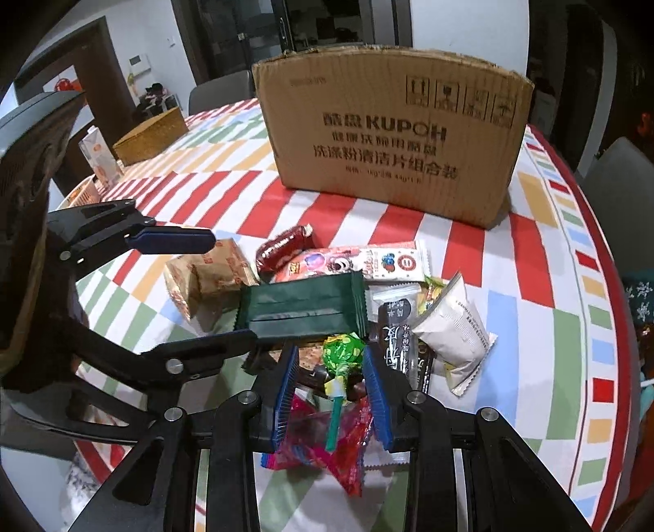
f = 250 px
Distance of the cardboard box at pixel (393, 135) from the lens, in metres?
The depth of the cardboard box at pixel (393, 135) is 0.174 m.
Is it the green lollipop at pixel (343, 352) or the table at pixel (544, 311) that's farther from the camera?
As for the green lollipop at pixel (343, 352) and the table at pixel (544, 311), the farther away is the table.
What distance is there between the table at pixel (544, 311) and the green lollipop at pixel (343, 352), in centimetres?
Taking depth into account, the table at pixel (544, 311) and the green lollipop at pixel (343, 352) are 17.6 cm apart.
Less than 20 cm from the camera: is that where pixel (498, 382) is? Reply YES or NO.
YES
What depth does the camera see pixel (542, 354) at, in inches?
In this image, the depth of pixel (542, 354) is roughly 5.4 in.
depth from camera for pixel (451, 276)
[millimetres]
From where the picture was taken, pixel (451, 276) is about 187 mm away.
